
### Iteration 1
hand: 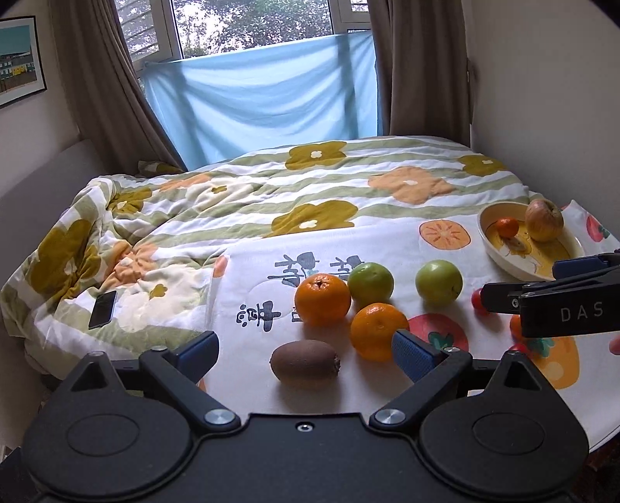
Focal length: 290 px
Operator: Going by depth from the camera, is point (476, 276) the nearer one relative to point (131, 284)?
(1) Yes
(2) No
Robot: 1
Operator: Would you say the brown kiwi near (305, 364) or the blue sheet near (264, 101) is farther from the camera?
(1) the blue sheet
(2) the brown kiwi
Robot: 1

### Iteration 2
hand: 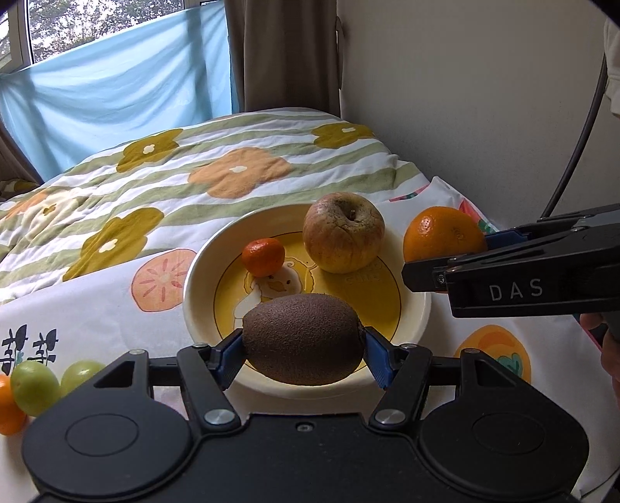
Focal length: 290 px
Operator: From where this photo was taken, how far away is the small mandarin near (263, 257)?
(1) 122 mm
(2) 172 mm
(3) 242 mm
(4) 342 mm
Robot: 3
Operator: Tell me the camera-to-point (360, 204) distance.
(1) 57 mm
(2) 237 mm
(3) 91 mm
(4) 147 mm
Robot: 2
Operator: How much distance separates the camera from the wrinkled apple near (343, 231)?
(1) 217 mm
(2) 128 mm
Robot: 1

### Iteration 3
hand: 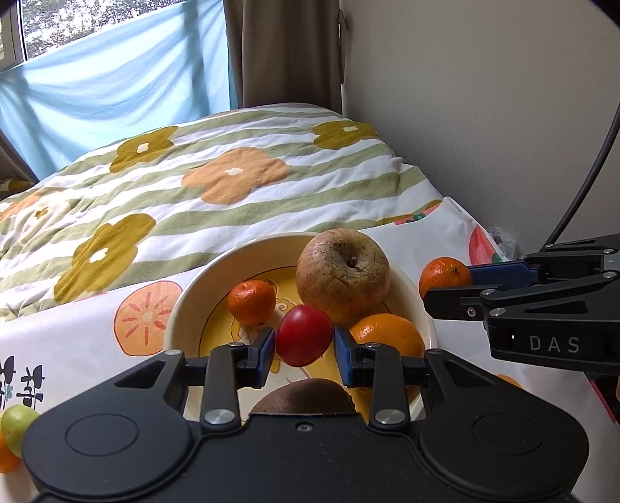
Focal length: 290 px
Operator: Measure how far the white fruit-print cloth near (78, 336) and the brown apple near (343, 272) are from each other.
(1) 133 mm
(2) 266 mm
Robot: 2
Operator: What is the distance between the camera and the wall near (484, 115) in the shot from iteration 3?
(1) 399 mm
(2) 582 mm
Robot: 2

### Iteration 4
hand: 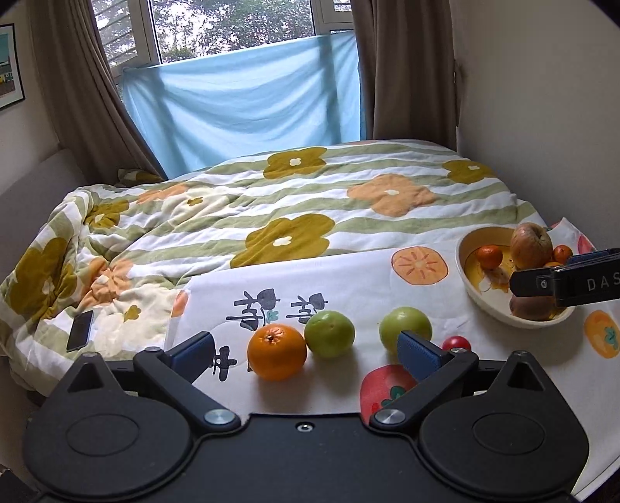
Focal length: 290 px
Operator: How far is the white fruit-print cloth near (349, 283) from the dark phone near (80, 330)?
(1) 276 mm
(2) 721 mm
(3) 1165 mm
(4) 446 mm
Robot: 2
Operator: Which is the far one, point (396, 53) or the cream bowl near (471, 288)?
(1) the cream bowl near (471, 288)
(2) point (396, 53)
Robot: 2
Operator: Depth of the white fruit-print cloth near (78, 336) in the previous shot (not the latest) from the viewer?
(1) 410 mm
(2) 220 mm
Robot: 2

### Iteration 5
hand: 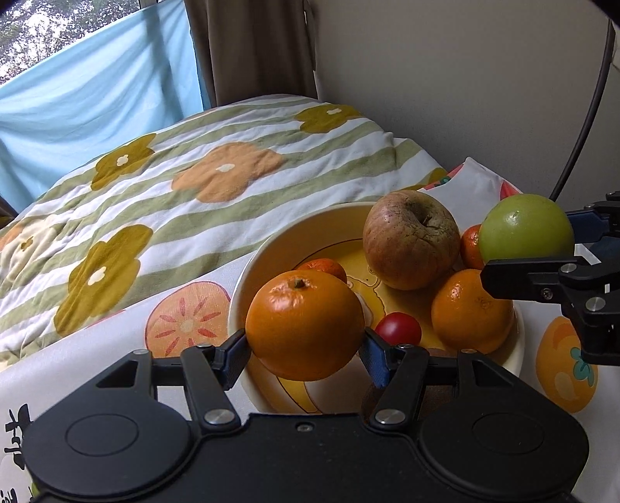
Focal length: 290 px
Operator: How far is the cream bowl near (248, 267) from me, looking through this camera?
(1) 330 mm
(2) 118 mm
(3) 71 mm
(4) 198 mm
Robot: 4
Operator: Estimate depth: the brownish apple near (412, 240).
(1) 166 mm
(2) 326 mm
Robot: 1
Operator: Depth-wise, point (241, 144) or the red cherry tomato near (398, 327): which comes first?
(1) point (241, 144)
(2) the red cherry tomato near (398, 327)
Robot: 2
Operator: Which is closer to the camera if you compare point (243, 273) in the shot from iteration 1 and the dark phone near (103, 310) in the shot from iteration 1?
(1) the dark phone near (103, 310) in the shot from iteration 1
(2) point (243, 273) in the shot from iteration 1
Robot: 2
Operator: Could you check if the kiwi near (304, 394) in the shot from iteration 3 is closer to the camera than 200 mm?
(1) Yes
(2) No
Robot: 1
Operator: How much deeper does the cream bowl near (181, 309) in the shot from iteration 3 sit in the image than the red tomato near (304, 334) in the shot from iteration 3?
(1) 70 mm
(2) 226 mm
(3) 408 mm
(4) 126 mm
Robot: 1
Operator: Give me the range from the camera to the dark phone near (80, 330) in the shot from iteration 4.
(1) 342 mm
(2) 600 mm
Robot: 2
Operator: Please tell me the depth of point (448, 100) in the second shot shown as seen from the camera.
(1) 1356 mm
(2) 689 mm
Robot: 2
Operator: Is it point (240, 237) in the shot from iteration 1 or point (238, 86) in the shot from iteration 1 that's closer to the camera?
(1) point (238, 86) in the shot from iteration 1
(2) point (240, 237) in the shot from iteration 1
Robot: 2
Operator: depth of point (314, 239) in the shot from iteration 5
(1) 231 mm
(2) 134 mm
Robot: 1
